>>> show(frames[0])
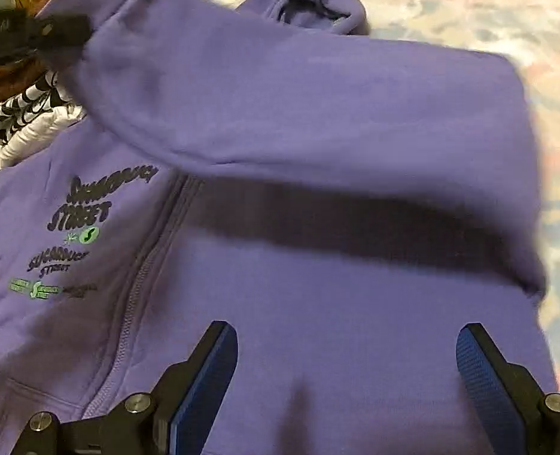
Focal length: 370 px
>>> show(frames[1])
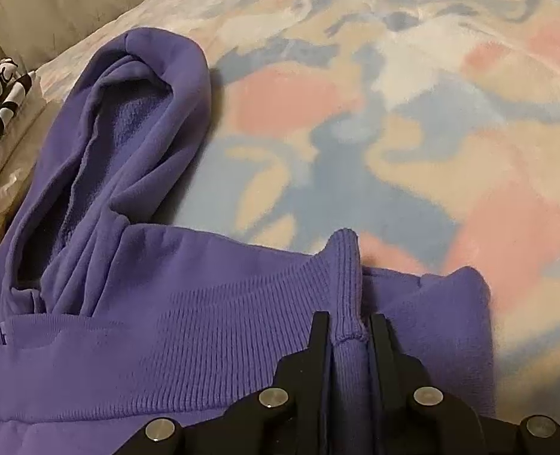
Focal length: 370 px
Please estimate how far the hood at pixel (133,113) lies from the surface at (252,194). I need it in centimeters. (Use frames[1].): 17.0 cm
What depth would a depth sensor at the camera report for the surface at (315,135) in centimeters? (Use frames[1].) 22.7 cm
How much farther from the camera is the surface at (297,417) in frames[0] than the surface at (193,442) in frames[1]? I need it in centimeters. 10.5 cm
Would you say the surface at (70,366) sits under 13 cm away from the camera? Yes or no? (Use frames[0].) No
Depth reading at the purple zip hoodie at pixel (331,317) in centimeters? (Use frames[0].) 20.3 cm
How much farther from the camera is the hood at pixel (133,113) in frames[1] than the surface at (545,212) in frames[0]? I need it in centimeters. 9.6 cm
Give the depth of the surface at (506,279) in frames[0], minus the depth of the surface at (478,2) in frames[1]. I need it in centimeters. -8.5 cm
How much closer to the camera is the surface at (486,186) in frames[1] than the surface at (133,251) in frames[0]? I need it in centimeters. 12.4 cm
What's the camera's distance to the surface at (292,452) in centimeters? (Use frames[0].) 16.3 cm
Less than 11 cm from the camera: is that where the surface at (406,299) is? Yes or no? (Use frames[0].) No
